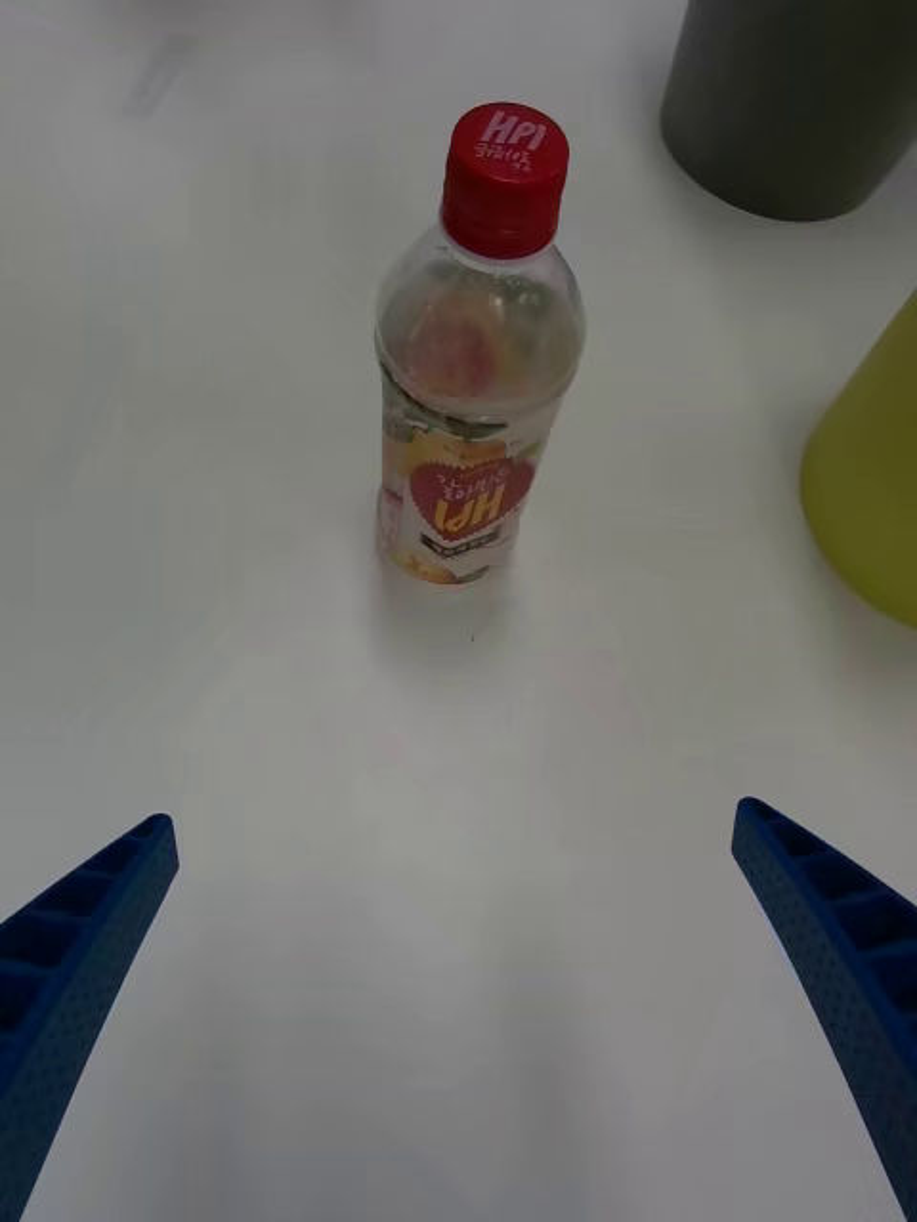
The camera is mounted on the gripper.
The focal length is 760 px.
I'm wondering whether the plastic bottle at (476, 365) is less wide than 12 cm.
yes
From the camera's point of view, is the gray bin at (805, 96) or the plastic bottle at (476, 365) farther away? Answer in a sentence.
In this photo, of the plastic bottle at (476, 365) and the gray bin at (805, 96), the more distant one is the gray bin.
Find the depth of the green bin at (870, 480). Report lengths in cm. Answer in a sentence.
From the lens, the green bin at (870, 480) is about 34.6 cm away.
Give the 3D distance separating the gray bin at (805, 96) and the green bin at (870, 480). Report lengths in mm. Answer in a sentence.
The distance of the gray bin at (805, 96) from the green bin at (870, 480) is about 228 mm.
